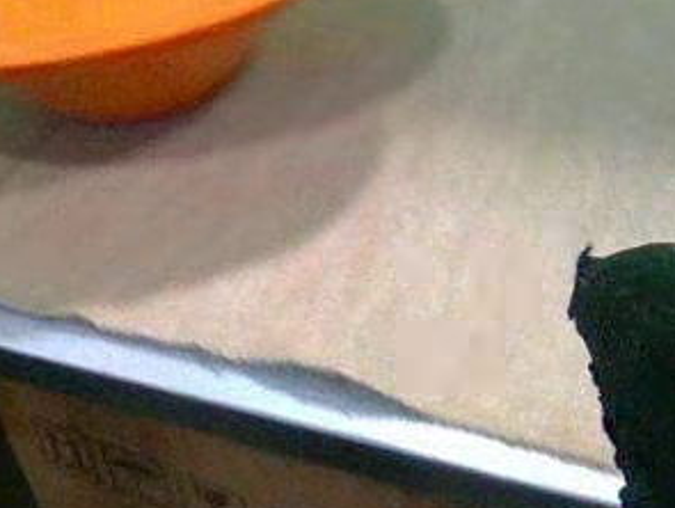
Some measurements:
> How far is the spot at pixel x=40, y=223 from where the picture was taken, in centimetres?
32 cm from the camera.
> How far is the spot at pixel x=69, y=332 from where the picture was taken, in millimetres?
Its depth is about 278 mm.
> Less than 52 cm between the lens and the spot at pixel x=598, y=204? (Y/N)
Y
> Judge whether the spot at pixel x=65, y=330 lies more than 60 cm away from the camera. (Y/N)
N
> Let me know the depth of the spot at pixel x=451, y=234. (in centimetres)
Depth: 29 cm.
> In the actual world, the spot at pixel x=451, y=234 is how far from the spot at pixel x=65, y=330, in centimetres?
Best guess: 12 cm.
